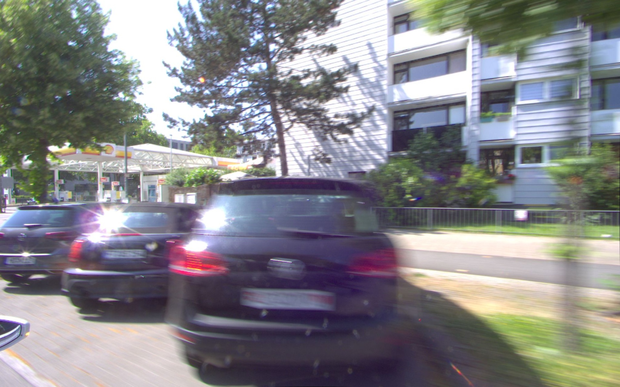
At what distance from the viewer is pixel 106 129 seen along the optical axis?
28.6ft

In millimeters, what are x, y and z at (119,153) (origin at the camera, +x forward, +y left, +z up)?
(30236, 18181, 4252)

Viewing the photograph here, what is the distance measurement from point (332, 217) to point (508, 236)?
937 centimetres

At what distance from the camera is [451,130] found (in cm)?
1471

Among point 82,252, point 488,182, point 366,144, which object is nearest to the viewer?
point 82,252

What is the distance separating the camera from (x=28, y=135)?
721 cm

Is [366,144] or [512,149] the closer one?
[512,149]

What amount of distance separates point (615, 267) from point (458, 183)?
6900 mm

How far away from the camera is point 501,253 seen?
24.8 ft

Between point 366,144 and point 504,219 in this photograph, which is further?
point 366,144

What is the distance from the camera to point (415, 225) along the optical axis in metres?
12.2

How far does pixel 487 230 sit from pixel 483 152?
5627 millimetres

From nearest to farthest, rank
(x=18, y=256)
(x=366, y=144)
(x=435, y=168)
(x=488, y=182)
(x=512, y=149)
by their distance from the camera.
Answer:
(x=18, y=256) < (x=488, y=182) < (x=435, y=168) < (x=512, y=149) < (x=366, y=144)

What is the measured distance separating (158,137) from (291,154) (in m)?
44.1

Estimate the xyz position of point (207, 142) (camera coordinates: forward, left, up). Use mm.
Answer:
(13694, 4442, 2376)

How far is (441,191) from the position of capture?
1314cm

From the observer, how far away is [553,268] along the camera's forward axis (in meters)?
6.08

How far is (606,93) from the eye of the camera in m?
2.67

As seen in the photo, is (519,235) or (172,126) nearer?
(519,235)

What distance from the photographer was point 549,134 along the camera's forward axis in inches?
522

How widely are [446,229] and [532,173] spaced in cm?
559

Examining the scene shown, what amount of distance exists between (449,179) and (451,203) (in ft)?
3.61

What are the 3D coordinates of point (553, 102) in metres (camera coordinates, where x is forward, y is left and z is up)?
(2.72, -2.09, 0.80)
